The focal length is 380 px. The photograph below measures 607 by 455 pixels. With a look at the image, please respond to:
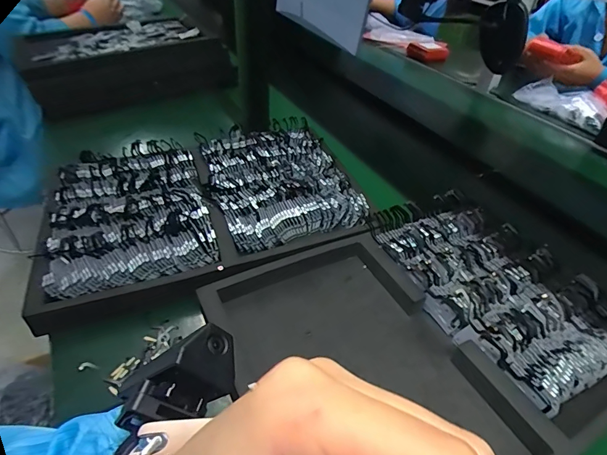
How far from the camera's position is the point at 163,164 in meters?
0.603

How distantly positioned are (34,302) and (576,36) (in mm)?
1541

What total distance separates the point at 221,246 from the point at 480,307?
31.1 cm

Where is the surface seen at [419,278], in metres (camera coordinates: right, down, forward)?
(0.137, 0.060, 0.442)

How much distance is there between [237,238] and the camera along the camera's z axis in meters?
0.485

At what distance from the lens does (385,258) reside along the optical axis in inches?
17.80

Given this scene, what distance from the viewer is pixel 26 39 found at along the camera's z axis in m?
0.841

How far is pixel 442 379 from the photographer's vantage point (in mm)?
368

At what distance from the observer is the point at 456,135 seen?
1055 millimetres

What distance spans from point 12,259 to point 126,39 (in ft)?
3.465

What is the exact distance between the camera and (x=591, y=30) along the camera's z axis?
113.0cm

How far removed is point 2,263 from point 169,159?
1.244 m

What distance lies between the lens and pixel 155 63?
871 millimetres

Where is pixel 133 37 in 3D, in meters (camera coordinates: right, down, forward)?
(-0.385, -0.432, 0.852)

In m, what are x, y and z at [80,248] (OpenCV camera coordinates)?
(-0.270, 0.025, 0.460)

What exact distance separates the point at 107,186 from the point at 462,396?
52.5cm

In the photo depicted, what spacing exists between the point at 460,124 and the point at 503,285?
0.752 meters

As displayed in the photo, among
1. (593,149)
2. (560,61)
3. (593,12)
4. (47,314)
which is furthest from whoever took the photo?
(593,12)

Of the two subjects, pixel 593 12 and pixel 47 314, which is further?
pixel 593 12

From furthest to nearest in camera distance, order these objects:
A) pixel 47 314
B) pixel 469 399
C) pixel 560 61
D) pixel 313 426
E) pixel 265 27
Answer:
pixel 560 61 > pixel 265 27 > pixel 47 314 > pixel 469 399 > pixel 313 426

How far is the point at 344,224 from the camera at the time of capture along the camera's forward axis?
1.733ft

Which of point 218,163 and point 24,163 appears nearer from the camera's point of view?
point 218,163

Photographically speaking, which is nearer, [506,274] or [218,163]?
[506,274]
